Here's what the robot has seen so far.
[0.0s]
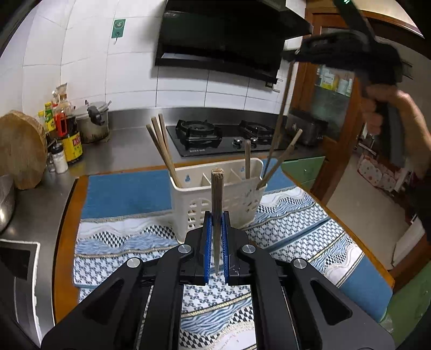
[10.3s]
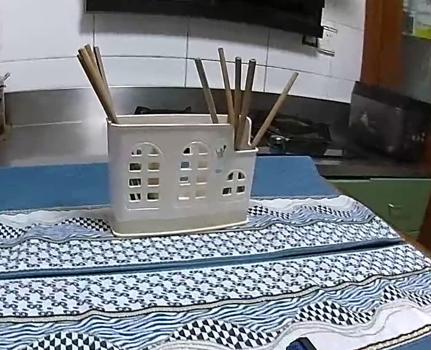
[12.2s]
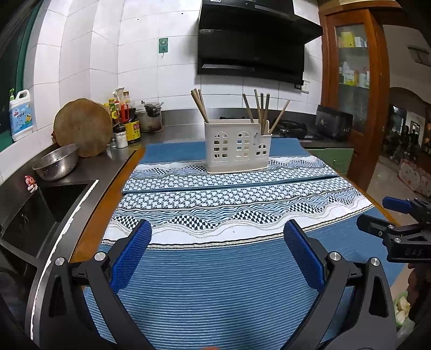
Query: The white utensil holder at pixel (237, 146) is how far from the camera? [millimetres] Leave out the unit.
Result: 446
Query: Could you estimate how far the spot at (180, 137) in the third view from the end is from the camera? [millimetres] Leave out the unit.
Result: 844
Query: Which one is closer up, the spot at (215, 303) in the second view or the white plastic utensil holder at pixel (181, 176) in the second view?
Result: spot at (215, 303) in the second view
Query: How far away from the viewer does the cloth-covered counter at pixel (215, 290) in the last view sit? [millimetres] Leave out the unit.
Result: 188
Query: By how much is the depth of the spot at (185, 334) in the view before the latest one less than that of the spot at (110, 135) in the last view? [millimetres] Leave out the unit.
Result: 347
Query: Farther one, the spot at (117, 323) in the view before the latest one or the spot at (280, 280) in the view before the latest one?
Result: spot at (280, 280) in the view before the latest one
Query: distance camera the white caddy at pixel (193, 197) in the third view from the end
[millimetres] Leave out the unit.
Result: 250
